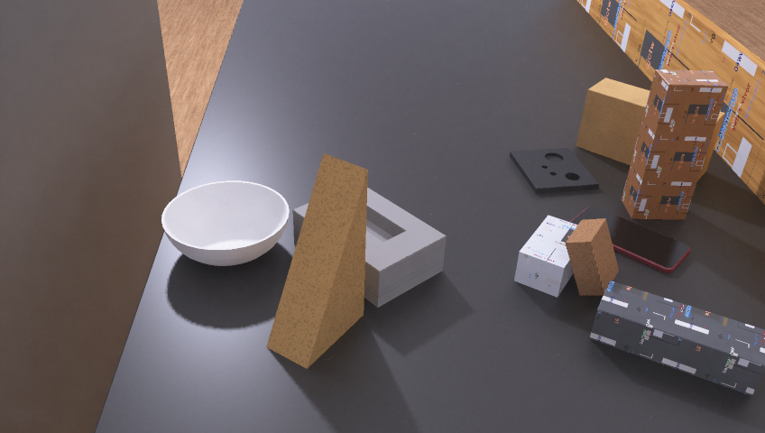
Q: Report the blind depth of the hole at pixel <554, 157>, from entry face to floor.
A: 0.005 m
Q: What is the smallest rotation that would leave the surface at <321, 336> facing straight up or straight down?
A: 89°
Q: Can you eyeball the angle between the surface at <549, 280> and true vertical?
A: 0°
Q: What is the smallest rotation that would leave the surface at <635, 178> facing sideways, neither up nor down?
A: 0°
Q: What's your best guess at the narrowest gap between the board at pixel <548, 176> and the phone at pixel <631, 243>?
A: 0.052 m
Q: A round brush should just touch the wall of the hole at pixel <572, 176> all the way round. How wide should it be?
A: 0.022 m
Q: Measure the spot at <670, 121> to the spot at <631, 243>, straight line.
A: 0.164 m
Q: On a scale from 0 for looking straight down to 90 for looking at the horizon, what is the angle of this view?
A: 56°
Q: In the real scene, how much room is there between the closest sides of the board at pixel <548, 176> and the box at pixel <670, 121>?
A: 0.039 m
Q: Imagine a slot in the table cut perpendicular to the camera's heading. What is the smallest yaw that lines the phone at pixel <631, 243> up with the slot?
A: 41°
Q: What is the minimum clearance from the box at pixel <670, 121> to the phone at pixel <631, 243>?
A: 0.016 m
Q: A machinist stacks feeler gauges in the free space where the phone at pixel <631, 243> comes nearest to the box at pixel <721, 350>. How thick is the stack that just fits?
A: 0.109 m
